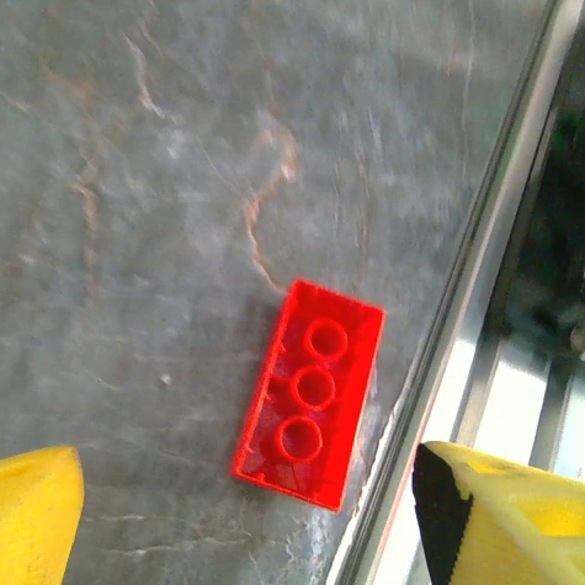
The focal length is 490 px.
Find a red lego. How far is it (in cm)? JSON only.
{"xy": [297, 437], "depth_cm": 14.7}
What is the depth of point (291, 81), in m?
0.22
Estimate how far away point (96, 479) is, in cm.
14.8
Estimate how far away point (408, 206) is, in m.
0.20
